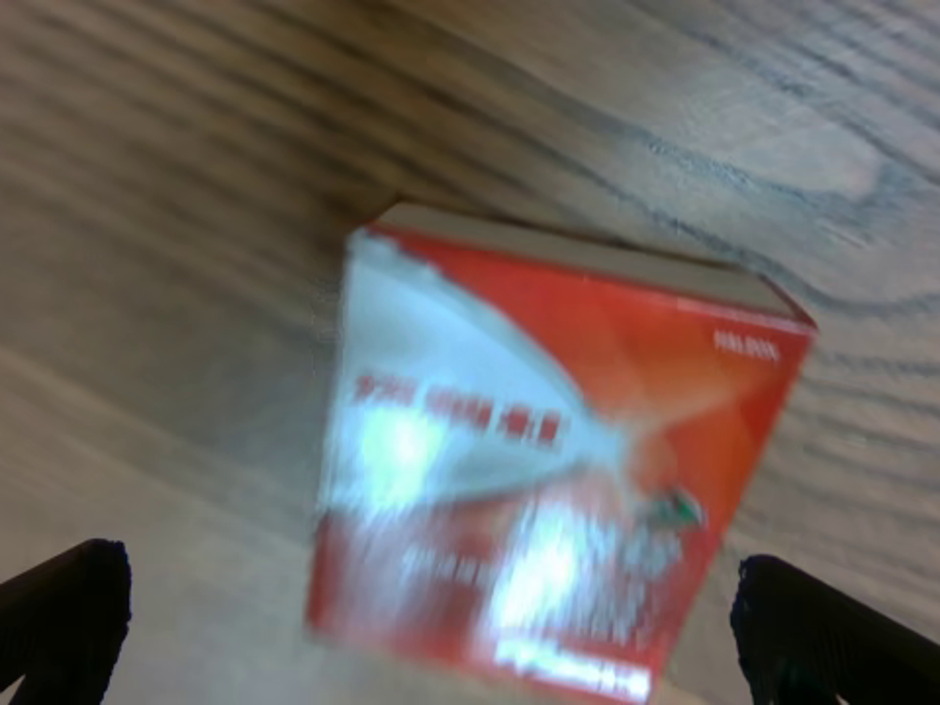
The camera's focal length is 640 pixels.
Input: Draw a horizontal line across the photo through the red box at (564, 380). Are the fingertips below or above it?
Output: below
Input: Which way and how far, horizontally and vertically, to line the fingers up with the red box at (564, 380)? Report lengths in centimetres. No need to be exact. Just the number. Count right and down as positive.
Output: 2, -2
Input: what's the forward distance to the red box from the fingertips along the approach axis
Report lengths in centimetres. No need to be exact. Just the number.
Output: 2
